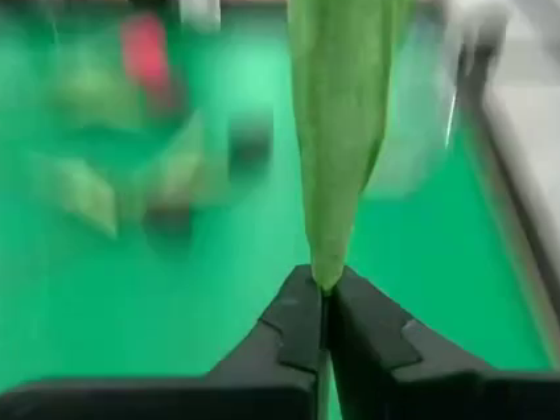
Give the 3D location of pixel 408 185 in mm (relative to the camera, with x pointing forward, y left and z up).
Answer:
(451, -135, 26)

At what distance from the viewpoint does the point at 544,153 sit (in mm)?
1595

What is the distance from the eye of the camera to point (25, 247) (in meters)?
0.384

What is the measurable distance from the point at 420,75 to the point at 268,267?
1.088ft

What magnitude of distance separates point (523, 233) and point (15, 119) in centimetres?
55.0

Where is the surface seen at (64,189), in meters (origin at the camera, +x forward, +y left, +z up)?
(0.420, 0.215, 0.020)

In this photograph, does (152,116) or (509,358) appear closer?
(509,358)

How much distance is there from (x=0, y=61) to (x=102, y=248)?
0.311 metres

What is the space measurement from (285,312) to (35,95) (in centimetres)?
52.4

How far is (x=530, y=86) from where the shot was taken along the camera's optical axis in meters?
1.803

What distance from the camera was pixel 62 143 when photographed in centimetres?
45.3

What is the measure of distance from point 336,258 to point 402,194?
372 mm

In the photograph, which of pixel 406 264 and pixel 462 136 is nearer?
pixel 406 264

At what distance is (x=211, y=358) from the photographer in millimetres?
342

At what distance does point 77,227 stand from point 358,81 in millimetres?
381

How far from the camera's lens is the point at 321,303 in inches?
3.31

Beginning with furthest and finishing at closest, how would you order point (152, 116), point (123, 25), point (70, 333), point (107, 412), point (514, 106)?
1. point (514, 106)
2. point (123, 25)
3. point (152, 116)
4. point (70, 333)
5. point (107, 412)

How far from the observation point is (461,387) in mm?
39

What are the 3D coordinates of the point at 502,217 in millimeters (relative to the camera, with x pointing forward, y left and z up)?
(434, -225, -7)

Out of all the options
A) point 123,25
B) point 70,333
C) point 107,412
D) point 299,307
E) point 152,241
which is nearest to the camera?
point 107,412

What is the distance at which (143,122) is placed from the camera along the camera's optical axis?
0.474 metres

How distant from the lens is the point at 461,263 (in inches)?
15.86

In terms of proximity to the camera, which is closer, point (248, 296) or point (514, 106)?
point (248, 296)
